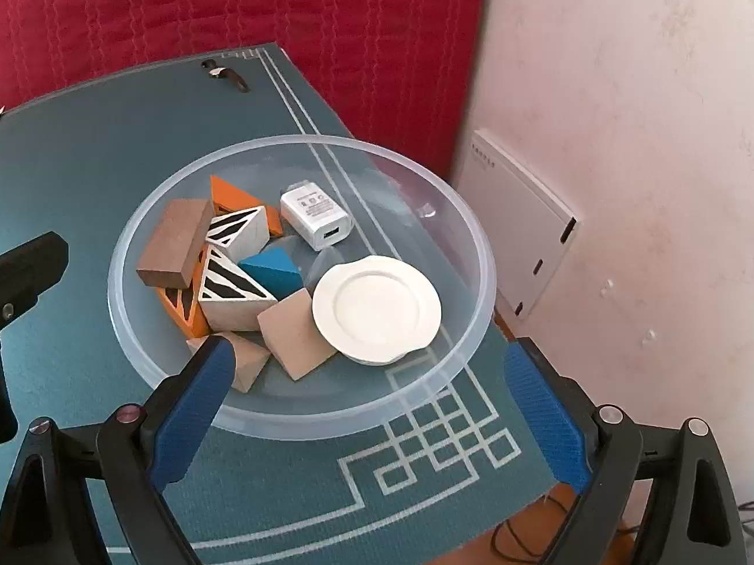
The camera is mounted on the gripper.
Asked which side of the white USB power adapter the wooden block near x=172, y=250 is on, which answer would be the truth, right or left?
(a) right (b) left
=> b
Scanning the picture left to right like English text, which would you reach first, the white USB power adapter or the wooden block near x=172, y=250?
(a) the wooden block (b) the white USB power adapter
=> a
